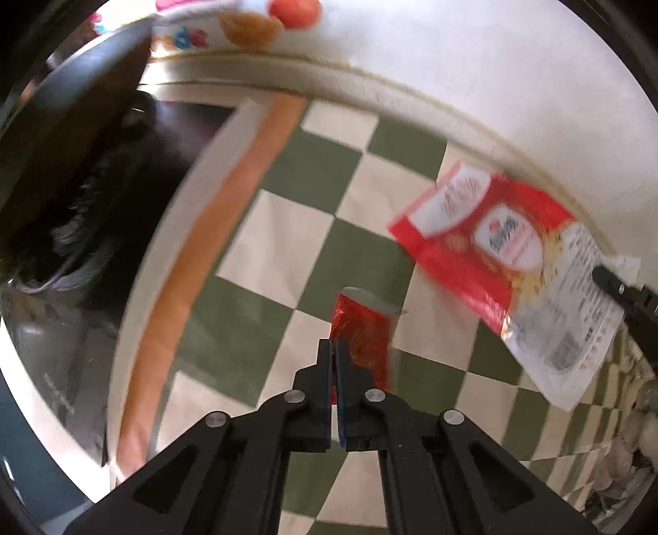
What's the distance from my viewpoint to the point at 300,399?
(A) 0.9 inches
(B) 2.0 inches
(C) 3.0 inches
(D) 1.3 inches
C
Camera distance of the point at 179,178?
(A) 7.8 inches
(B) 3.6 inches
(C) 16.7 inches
A
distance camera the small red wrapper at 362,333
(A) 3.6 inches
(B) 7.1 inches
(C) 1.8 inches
B
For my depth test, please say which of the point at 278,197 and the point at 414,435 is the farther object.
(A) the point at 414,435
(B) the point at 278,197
B
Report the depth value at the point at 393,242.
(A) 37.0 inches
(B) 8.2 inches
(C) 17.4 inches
B
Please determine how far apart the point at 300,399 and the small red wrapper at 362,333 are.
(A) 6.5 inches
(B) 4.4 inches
B
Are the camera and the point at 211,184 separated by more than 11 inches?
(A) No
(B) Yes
A
